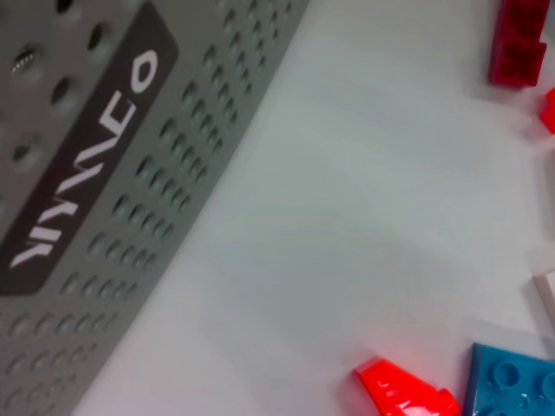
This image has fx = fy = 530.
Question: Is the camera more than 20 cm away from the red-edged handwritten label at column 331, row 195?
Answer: no red-edged handwritten label in this image

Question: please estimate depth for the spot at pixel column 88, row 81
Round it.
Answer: ~9 cm

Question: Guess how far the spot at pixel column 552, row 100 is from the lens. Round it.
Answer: ~20 cm

